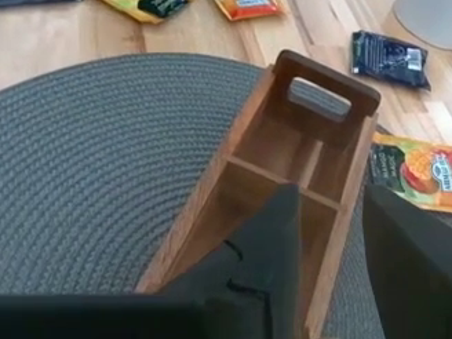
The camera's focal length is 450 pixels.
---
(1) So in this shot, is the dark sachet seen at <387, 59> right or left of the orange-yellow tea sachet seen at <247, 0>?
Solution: right
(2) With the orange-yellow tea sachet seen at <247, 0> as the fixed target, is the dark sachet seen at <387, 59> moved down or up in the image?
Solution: up
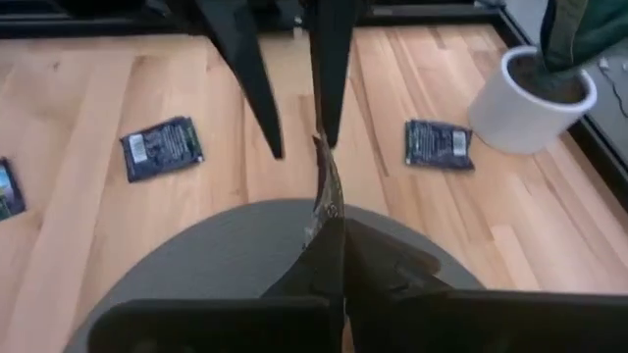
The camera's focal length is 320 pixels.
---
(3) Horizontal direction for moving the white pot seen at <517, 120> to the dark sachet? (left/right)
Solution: left
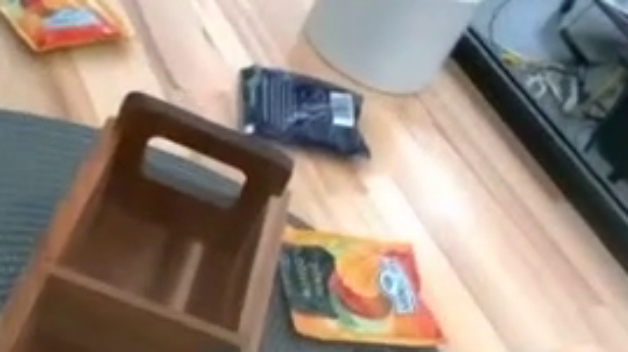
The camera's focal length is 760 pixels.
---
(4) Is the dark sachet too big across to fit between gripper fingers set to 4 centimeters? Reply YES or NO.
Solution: YES
